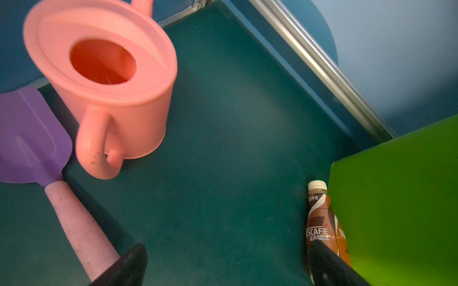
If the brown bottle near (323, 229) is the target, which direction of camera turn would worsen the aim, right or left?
Left
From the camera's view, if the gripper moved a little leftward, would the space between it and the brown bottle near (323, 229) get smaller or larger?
Larger
